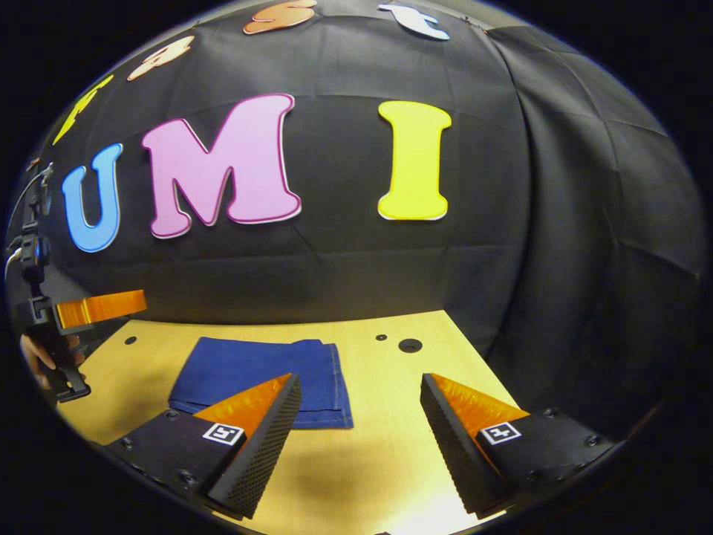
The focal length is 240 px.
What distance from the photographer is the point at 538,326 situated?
524 mm

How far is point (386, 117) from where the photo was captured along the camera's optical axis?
40.9cm

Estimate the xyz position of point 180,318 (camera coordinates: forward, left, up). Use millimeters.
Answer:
(545, 509, -164)

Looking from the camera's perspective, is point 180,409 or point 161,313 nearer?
point 180,409

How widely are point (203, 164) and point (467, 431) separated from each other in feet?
1.843

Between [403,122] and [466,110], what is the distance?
0.638 ft

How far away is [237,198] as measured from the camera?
0.419m

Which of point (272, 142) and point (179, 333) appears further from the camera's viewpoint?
point (179, 333)

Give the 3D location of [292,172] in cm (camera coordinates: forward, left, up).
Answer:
(42.4, 12.3, 21.2)

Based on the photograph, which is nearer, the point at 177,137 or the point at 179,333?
the point at 177,137

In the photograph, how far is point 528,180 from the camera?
0.518 m

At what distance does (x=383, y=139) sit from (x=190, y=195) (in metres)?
0.421

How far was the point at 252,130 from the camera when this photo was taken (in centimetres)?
37.0

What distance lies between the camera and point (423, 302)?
62.8 centimetres

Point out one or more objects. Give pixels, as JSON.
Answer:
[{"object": "jeans", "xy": [260, 379]}]

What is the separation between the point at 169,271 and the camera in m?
0.464

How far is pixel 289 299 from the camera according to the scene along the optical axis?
1.832 ft

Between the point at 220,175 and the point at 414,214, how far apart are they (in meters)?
0.418
